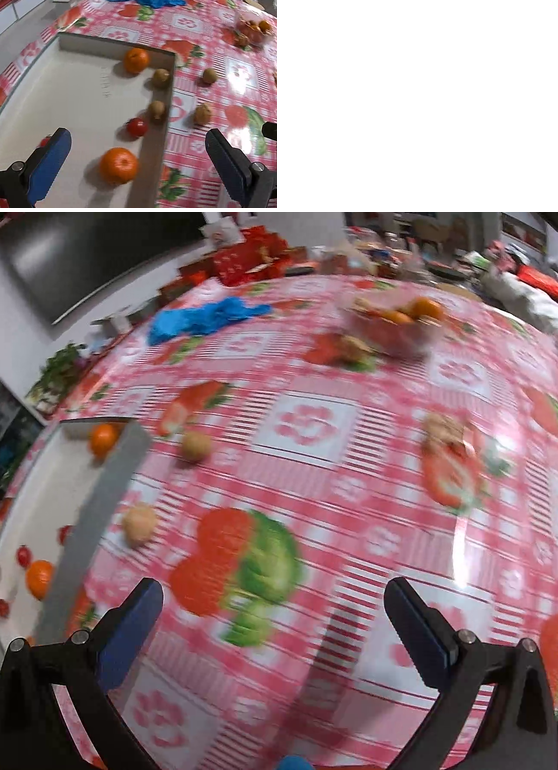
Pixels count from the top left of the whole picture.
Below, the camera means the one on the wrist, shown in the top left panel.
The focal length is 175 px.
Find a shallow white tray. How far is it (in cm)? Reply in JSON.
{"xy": [68, 91], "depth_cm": 24.2}
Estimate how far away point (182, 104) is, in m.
0.25
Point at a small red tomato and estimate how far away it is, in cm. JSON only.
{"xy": [137, 126], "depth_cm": 19.5}
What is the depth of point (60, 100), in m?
0.23
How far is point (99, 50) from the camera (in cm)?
28.8
